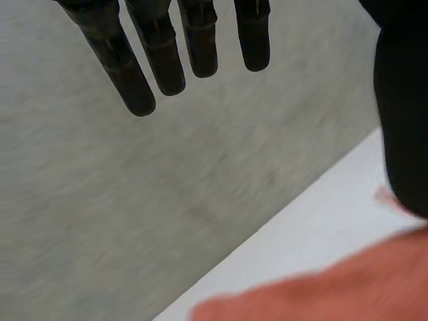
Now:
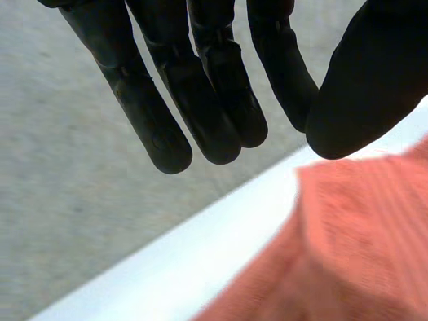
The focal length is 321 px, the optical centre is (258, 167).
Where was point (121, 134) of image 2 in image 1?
[115, 227]
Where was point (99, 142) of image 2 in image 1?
[97, 237]
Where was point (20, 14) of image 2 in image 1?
[21, 133]
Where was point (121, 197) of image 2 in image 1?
[120, 284]
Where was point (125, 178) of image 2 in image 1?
[122, 265]
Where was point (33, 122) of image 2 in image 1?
[36, 228]
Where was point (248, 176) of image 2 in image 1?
[232, 246]
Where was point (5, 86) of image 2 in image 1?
[9, 200]
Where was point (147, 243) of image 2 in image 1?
out of view
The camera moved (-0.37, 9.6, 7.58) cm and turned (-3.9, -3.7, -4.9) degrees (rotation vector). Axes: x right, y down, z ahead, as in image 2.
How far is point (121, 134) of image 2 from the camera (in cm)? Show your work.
Same point in image 1: (115, 227)
Lens distortion: small
Without the rotation = (115, 227) rotated by (3.9, 3.7, 4.9) degrees = (137, 192)
Disparity in y = 192 − 134 = 58 px
Pixels from centre = 192 − 167 = 25 px
Depth = (focal length × move down − pixels from centre × move ahead) ÷ disparity = (321 × 9.6 − 25 × 7.58) ÷ 58 = (3081.6 − 189.5) ÷ 58 = 2892.1 ÷ 58 = 49.9 cm
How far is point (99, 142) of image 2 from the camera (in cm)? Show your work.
Same point in image 1: (97, 237)
Lens distortion: small
Without the rotation = (97, 237) rotated by (3.9, 3.7, 4.9) degrees = (120, 200)
Disparity in y = 200 − 142 = 58 px
Pixels from centre = 200 − 167 = 33 px
Depth = (focal length × move down − pixels from centre × move ahead) ÷ disparity = (321 × 9.6 − 33 × 7.58) ÷ 58 = (3081.6 − 250.14) ÷ 58 = 2831.46 ÷ 58 = 48.8 cm
